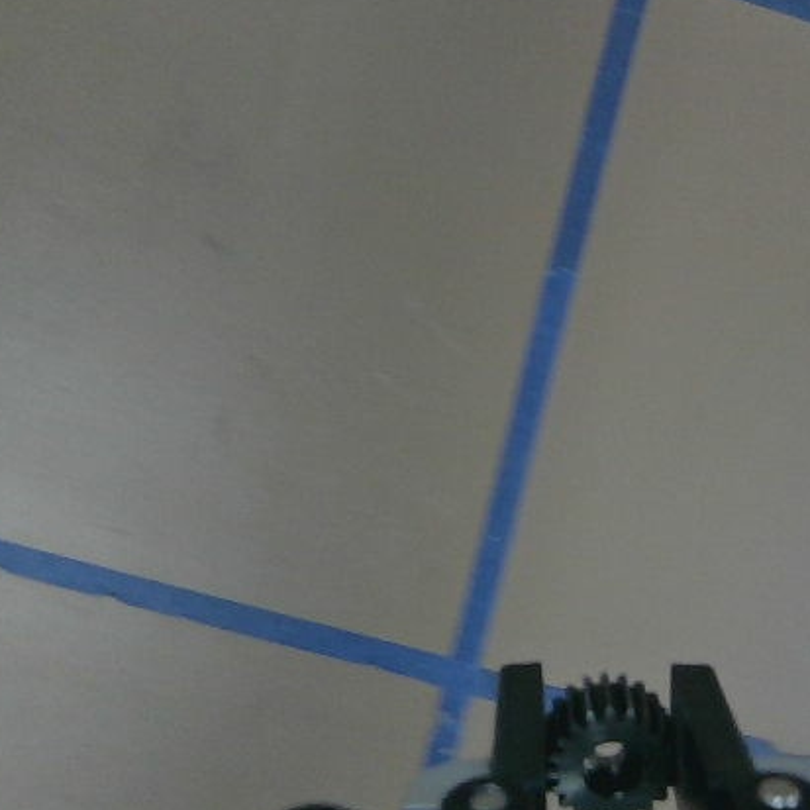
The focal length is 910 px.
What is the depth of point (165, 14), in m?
0.283
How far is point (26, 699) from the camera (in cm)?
29.8
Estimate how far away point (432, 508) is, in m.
0.299
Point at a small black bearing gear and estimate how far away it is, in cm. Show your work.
Location: (607, 728)
Edges: (550, 749), (669, 749)
Size in pixels = 669 - 550 = 119 px
Real size ≈ 1.8 cm
Depth = focal length × real size / size in pixels = 910 × 1.8 / 119 = 13.8 cm
